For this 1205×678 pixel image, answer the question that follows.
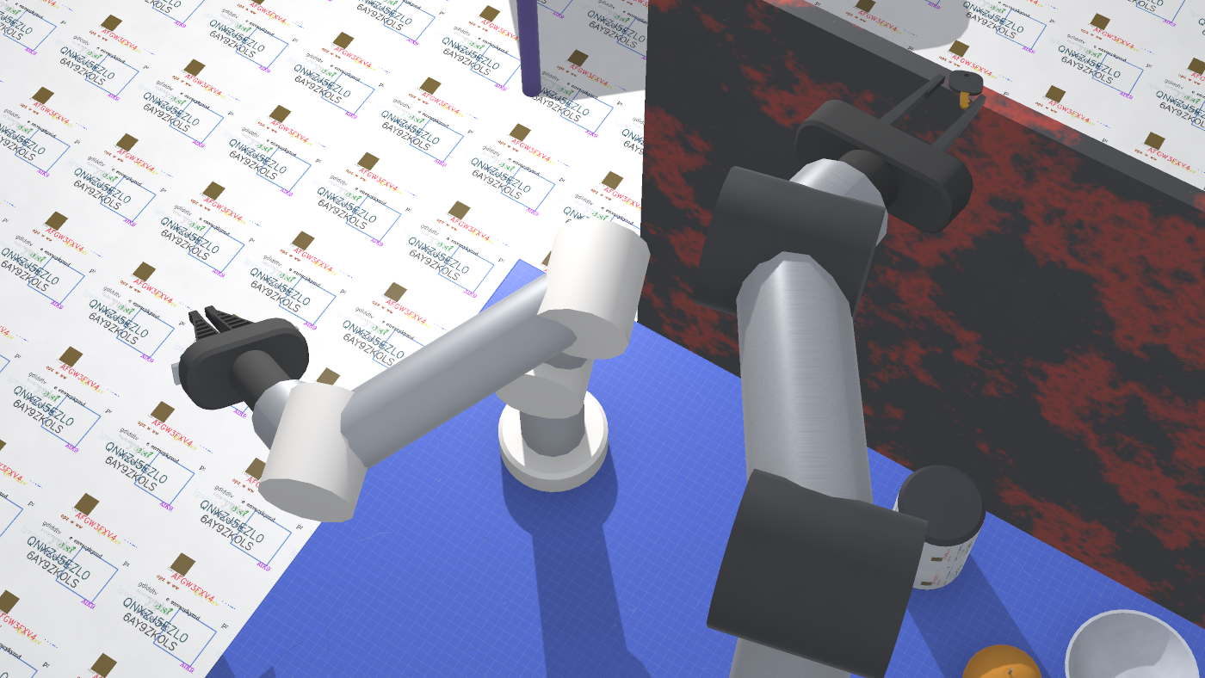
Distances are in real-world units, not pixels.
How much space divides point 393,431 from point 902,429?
3.101 feet

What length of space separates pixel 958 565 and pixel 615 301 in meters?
0.422

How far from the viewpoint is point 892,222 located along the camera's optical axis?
1.842m

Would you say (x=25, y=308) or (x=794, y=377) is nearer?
(x=794, y=377)

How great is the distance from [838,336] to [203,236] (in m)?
1.541

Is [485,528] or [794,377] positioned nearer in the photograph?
[794,377]

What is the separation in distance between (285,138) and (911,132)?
3.908 ft

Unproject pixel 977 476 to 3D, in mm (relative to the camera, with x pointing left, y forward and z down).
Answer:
(-443, 2161, 162)

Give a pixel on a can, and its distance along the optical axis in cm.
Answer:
(946, 518), 152.5 cm

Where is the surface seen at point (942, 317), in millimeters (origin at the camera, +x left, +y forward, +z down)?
(-358, 1931, -22)

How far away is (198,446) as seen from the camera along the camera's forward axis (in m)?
2.398

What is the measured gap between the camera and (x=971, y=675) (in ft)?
5.006

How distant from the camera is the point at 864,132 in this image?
4.410ft

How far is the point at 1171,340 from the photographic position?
5.698ft

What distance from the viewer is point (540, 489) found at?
64.91 inches

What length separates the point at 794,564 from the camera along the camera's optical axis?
41.94 inches

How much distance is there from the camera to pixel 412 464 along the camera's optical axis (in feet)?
5.477

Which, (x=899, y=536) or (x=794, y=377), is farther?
(x=794, y=377)
